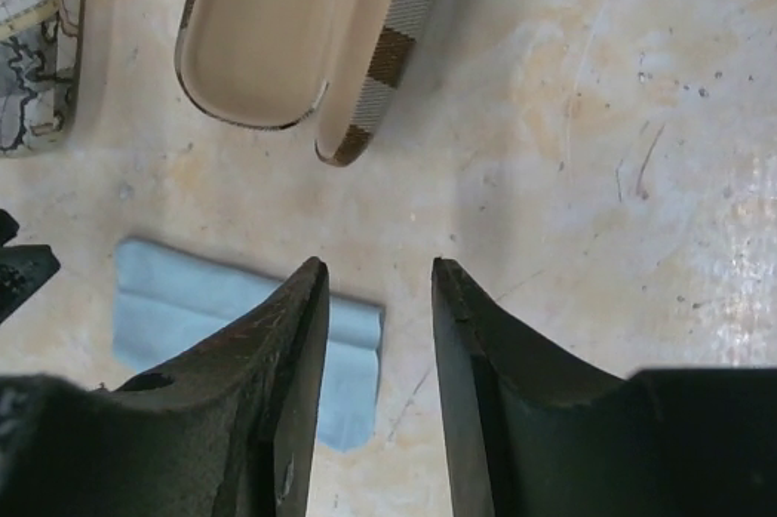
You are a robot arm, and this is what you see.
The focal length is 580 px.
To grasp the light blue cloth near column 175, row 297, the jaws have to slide left.
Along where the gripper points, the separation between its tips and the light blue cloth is 6 centimetres.
